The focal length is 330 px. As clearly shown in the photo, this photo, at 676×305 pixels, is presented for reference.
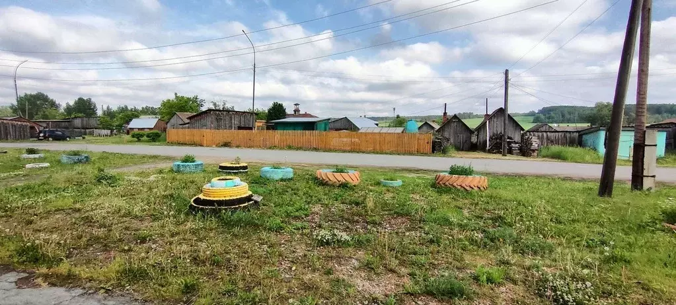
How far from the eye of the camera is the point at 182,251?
396 cm

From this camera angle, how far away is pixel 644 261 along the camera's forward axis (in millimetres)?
3832

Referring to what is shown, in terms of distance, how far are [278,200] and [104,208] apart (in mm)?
3115

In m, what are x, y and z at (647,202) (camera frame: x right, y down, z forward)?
(6.52, 1.06, 6.93)

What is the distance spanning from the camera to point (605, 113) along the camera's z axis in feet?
187

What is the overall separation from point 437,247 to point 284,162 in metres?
12.2

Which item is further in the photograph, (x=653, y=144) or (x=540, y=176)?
(x=540, y=176)

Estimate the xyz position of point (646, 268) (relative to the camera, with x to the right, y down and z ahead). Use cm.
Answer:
(341, 129, 364)

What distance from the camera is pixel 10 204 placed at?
628 cm

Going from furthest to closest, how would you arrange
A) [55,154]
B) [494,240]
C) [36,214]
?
[55,154] → [36,214] → [494,240]

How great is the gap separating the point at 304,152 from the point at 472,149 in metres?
14.7

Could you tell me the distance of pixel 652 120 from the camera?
47156mm

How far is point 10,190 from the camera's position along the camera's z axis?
24.8 ft

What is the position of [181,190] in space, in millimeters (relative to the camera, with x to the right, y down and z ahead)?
(-3516, 861, 7379)

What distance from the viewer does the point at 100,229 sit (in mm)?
4836

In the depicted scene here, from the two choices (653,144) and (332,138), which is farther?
(332,138)

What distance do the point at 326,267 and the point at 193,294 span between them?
1356 mm

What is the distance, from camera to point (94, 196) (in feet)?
22.7

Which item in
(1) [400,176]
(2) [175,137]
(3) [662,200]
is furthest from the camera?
(2) [175,137]

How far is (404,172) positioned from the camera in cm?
1280

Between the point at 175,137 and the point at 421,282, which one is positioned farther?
the point at 175,137

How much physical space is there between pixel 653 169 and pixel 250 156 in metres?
17.0

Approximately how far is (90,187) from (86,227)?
3582 millimetres
